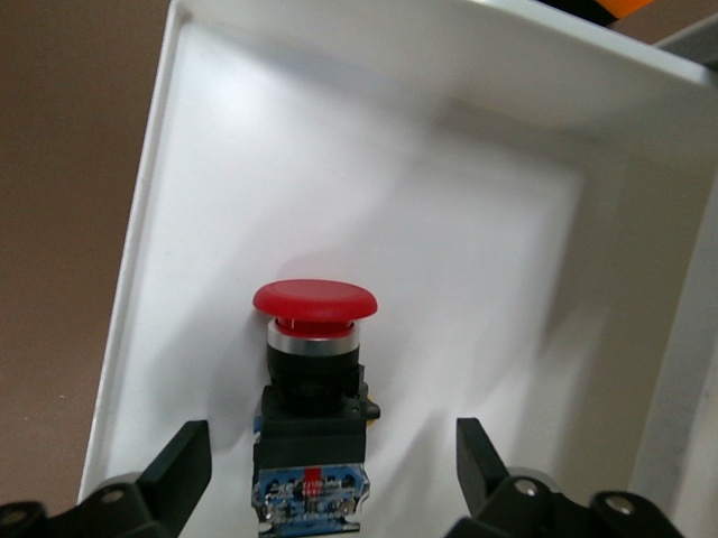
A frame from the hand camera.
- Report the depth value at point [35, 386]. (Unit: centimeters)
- 27.9 centimeters
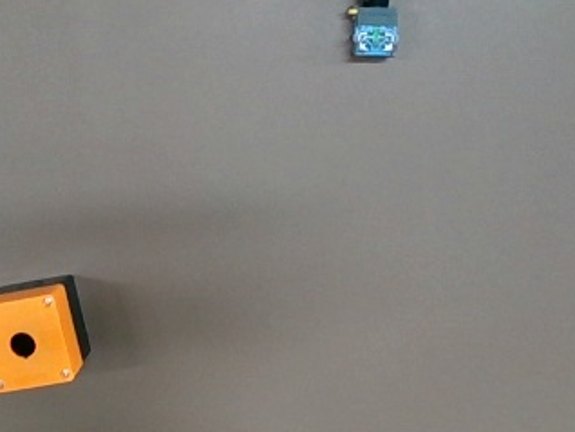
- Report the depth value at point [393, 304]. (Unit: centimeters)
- 63.8 centimeters
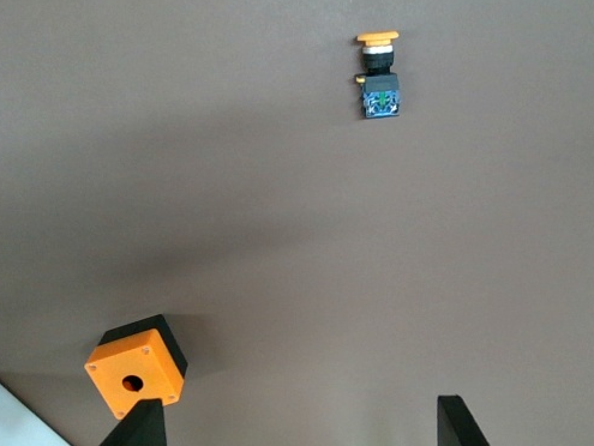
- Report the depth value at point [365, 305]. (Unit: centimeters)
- 54.2 centimeters
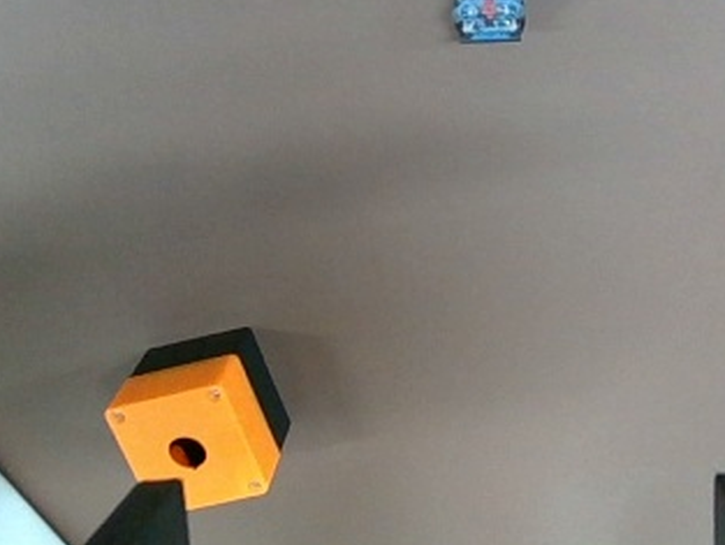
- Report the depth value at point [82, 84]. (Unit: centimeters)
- 51.8 centimeters
